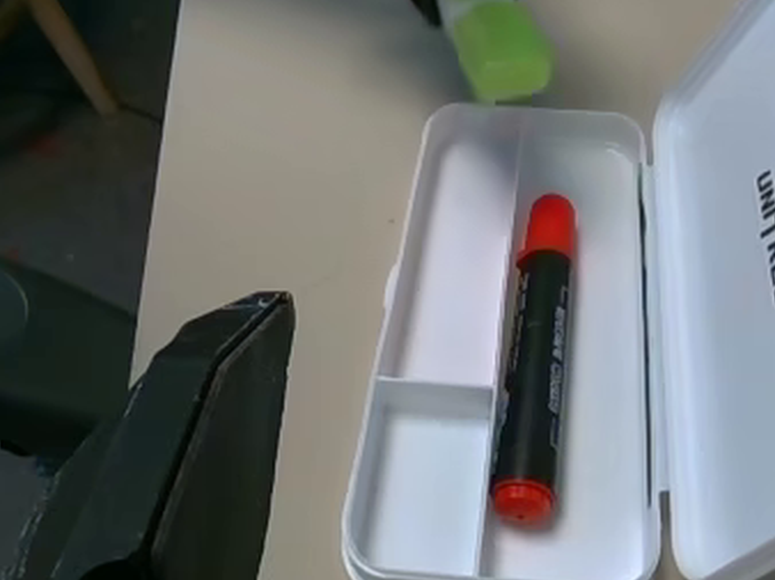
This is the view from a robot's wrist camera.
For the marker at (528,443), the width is 18 millimeters.
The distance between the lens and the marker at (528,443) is 254 millimeters.
